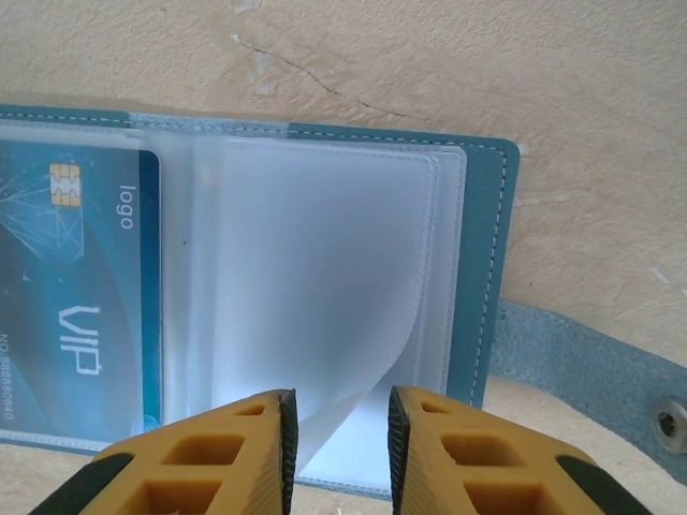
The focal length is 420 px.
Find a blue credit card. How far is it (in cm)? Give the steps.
Position in the image: (97, 300)
Edge pixels: (81, 146), (81, 450)
Size in pixels = 450 - 146 = 304 px
Real size: about 9.0 cm
Depth = focal length * real size / size in pixels = 420 * 9.0 / 304 = 12.4 cm
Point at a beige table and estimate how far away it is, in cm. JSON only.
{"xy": [559, 75], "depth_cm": 10.4}
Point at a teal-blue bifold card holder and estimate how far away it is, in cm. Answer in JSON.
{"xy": [484, 268], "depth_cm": 11.0}
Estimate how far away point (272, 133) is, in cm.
11.0
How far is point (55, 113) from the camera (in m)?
0.113
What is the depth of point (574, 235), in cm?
11.0
